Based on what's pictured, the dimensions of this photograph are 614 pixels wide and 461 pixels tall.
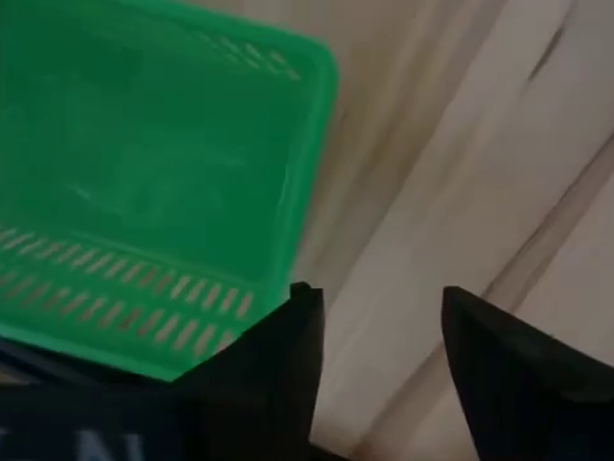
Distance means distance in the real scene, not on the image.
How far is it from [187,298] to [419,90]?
12.4cm

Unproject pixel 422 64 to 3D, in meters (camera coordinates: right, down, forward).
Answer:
(0.042, -0.060, 0.148)

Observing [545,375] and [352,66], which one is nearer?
[545,375]

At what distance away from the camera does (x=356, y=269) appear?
0.584ft

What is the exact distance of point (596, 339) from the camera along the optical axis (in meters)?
0.17

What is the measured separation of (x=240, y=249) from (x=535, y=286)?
0.405 feet

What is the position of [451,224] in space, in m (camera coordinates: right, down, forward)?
(0.058, -0.003, 0.164)

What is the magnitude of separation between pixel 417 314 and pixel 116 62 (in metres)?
0.15

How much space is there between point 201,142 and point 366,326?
4.06 inches

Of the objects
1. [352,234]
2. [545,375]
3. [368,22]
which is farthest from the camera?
[352,234]

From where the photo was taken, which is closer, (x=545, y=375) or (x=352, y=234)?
(x=545, y=375)

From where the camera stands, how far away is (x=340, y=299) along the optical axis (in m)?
0.18

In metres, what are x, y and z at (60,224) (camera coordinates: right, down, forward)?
(-0.101, -0.003, 0.185)

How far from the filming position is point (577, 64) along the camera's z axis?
138 millimetres

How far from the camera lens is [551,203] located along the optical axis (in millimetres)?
155

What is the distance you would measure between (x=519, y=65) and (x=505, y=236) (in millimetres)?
65

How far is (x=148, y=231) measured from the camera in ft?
0.59

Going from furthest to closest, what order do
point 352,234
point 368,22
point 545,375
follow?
point 352,234, point 368,22, point 545,375

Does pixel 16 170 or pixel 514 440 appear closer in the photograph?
pixel 514 440

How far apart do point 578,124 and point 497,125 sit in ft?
0.10

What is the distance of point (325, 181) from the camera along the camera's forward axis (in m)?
0.17

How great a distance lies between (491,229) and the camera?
0.531 feet

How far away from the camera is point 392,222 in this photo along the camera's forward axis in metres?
0.17
